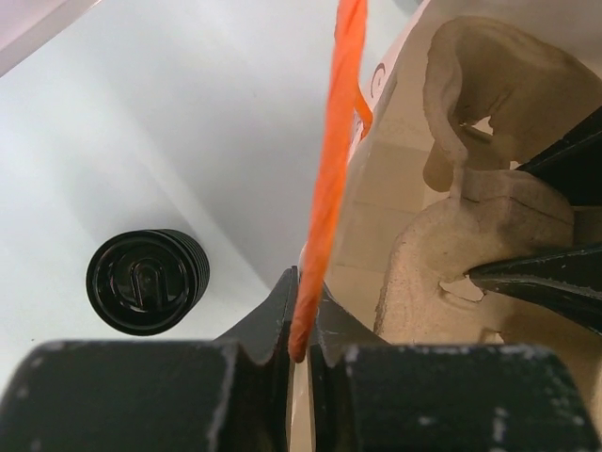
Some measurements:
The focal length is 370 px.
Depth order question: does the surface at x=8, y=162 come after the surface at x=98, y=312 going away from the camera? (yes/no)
yes
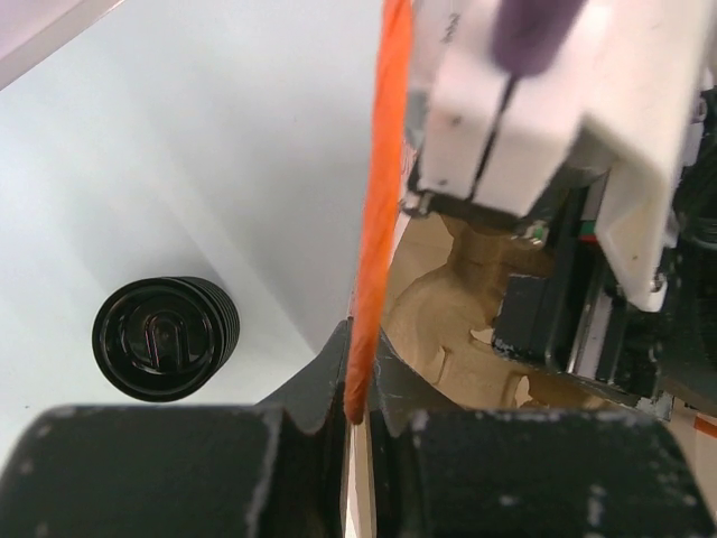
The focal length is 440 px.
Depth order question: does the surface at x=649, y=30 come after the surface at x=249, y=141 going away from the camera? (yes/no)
no
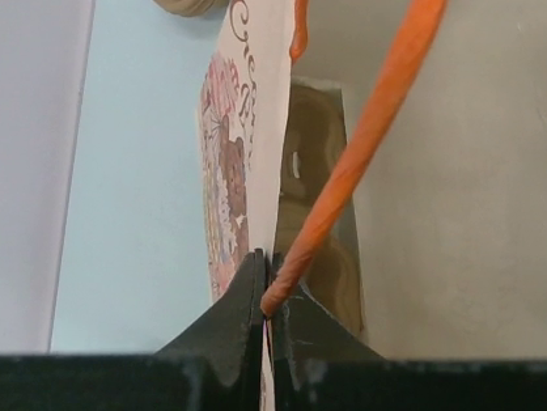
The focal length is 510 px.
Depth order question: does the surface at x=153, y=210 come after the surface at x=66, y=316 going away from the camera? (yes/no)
no
